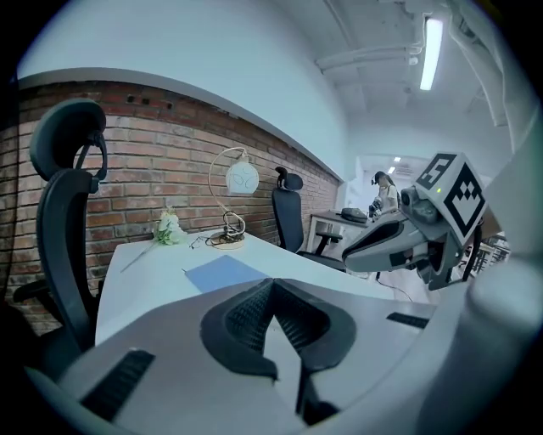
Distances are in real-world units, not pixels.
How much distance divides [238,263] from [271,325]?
0.689 feet

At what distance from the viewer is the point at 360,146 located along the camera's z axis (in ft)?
7.603

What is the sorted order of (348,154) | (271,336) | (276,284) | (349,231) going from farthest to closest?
(349,231), (348,154), (271,336), (276,284)

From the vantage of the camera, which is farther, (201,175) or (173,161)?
(201,175)

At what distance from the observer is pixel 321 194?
192.9 cm

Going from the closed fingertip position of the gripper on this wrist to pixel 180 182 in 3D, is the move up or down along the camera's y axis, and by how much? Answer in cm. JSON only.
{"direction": "up", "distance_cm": 22.2}

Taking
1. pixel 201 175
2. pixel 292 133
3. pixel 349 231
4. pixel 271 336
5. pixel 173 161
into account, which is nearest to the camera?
pixel 271 336

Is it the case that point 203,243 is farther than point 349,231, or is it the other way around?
point 349,231

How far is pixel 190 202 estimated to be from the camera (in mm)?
584

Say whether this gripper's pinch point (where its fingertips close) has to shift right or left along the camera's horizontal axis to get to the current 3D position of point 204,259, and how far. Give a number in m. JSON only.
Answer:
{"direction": "left", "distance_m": 0.233}

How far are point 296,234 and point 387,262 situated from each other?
0.890 metres

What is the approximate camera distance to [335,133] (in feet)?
5.522

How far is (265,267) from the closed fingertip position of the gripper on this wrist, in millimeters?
297

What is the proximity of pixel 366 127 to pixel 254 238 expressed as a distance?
3.397m

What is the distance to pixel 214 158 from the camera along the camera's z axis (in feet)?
2.072

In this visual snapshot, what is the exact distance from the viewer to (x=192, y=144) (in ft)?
1.721

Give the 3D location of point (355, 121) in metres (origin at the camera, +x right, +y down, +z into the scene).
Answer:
(1.910, -2.200, 2.239)

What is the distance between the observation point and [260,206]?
97.6cm

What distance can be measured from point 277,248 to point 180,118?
0.772 m

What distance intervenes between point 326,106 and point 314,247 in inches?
83.64

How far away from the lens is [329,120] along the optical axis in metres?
1.434

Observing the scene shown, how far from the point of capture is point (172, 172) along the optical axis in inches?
19.24

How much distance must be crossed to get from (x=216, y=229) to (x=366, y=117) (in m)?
3.636

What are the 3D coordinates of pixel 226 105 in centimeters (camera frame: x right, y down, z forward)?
(-24.1, -57.2, 51.2)

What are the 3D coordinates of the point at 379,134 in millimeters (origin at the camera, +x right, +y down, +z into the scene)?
(2310, -1790, 2003)

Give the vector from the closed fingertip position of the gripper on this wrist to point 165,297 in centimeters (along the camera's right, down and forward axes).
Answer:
(-23.9, 11.9, 8.7)

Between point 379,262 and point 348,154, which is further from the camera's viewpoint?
point 348,154
